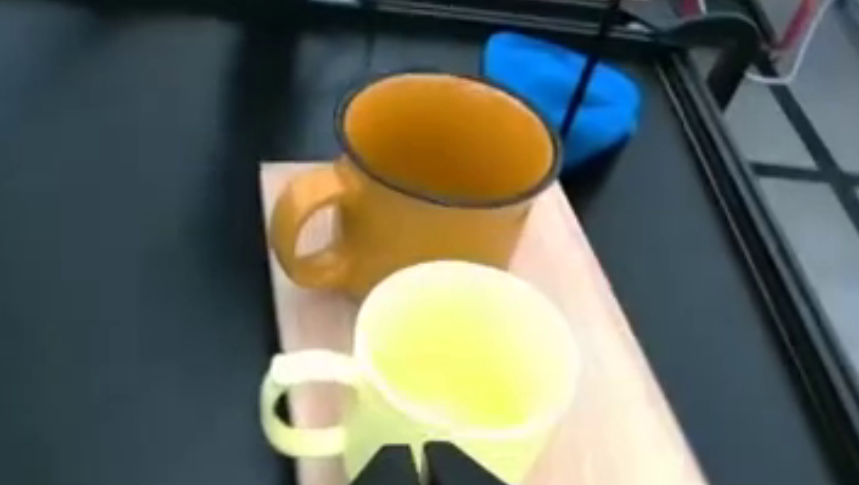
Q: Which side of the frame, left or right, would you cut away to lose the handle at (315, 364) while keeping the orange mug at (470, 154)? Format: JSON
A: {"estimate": "left"}
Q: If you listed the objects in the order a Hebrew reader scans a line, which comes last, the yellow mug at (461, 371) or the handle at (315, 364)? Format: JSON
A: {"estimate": "the handle"}
